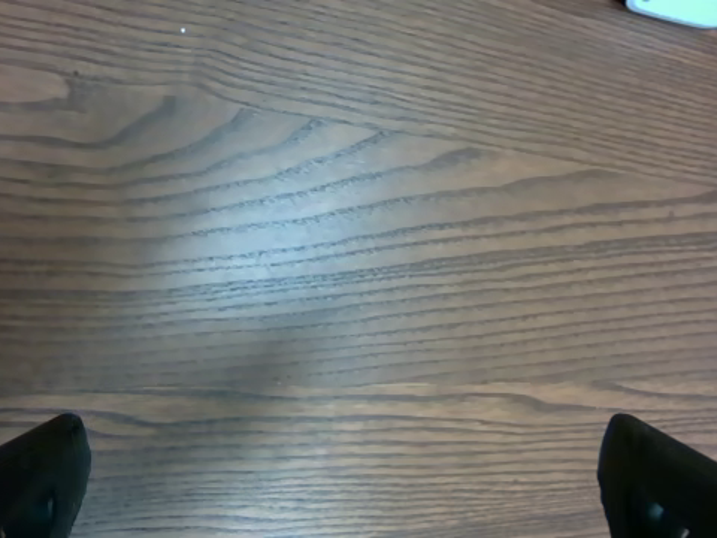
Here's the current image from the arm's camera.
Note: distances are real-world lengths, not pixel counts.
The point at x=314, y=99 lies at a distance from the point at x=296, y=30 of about 3.1 centimeters.
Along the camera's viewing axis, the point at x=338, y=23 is 22.0 centimeters out.
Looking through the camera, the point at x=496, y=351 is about 25.4 centimeters away.
